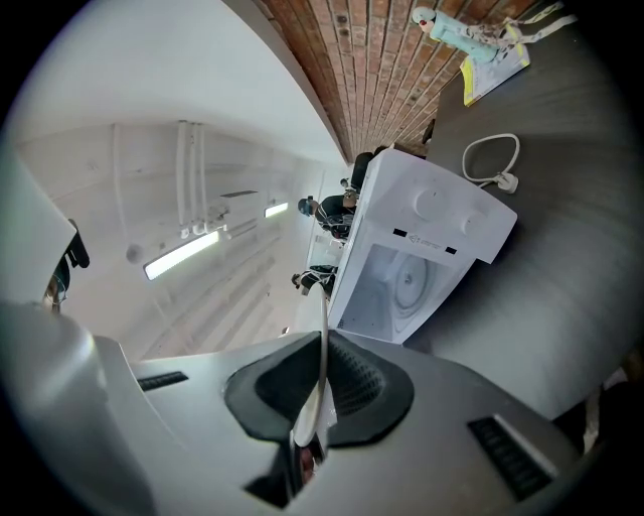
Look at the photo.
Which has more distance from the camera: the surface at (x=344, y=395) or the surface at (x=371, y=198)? the surface at (x=371, y=198)
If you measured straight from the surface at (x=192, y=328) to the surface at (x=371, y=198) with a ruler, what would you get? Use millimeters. about 4162 mm
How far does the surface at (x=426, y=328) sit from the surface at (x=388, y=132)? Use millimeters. about 1715 mm
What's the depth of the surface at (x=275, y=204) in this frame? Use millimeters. about 4202 mm
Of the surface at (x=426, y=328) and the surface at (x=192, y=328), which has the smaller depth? the surface at (x=426, y=328)
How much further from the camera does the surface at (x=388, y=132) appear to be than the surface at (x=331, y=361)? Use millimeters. about 1099 mm
